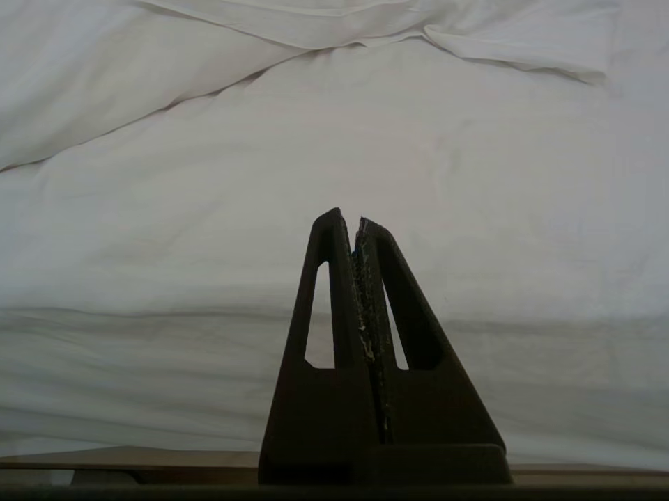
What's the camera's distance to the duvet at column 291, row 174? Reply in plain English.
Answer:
29.2 centimetres, roughly.
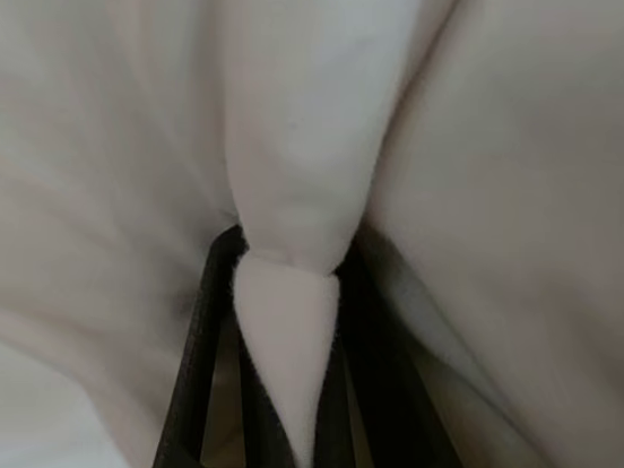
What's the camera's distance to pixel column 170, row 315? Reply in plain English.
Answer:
14.8 centimetres, roughly.
